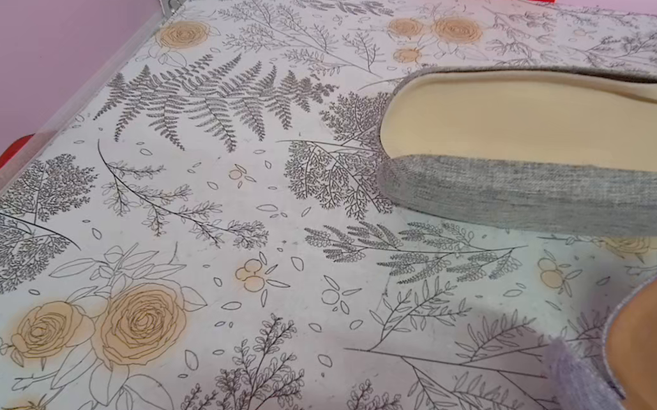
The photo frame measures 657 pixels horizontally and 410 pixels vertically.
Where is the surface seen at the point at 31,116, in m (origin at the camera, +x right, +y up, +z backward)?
(-0.213, 0.059, -0.327)

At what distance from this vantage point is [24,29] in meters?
0.315

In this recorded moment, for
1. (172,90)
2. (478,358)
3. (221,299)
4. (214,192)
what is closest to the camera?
(478,358)

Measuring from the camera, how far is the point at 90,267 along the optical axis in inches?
8.32

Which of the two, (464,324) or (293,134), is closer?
(464,324)

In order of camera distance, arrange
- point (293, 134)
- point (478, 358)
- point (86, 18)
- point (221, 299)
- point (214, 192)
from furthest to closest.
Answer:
point (86, 18) > point (293, 134) > point (214, 192) > point (221, 299) > point (478, 358)

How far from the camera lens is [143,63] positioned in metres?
0.324

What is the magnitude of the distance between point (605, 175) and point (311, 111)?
0.173 m

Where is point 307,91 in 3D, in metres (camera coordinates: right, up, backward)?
(-0.014, 0.070, -0.295)

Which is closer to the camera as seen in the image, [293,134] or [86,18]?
[293,134]

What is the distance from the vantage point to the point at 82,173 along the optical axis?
254mm

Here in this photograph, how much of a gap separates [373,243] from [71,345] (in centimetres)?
13.9

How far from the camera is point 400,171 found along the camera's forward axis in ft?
0.642

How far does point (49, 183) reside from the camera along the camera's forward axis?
0.817 ft

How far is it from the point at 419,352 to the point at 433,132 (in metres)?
0.119

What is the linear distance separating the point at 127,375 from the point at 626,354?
0.194m

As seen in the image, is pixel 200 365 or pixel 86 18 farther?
pixel 86 18

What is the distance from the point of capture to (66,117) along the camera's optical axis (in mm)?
357

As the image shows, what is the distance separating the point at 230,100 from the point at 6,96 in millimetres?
154

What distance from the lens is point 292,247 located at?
21.3cm

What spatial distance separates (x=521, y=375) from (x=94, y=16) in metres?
0.398

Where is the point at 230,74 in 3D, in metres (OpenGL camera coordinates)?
(-0.068, 0.084, -0.311)

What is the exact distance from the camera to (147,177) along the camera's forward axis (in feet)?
0.816
